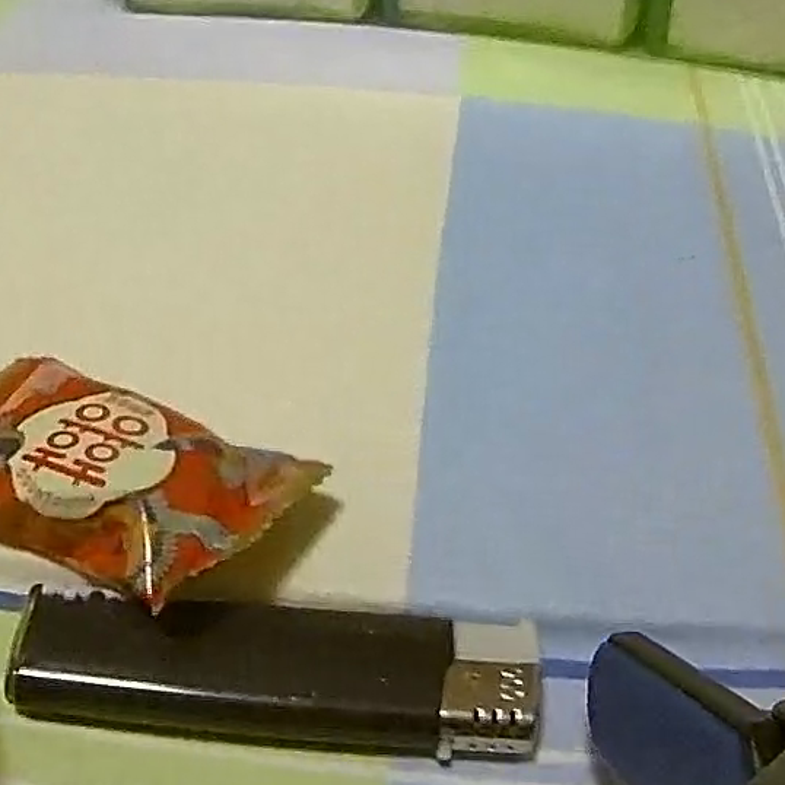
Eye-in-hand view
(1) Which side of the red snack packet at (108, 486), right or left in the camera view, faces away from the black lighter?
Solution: left
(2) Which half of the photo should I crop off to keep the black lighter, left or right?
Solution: right
